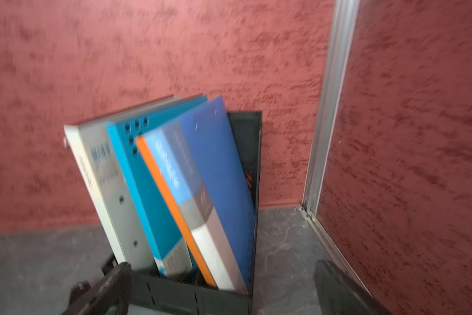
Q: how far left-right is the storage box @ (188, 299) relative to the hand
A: left 2.3 in
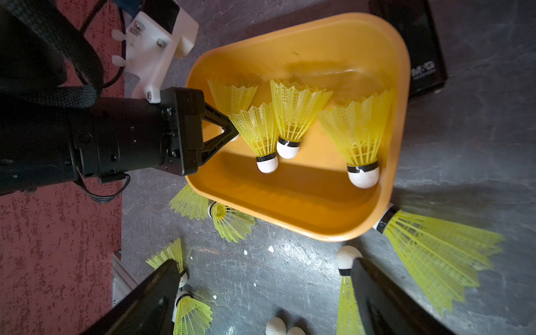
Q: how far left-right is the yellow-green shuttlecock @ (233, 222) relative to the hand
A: left 1.9 in
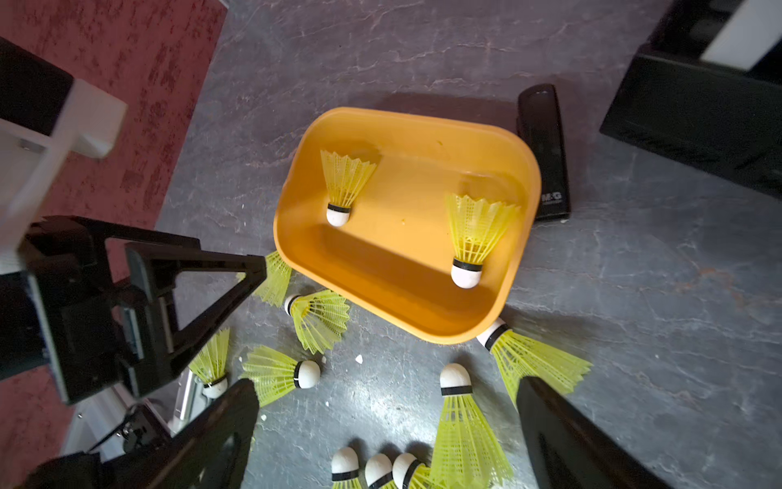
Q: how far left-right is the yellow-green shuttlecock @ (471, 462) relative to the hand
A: right 2.4 in
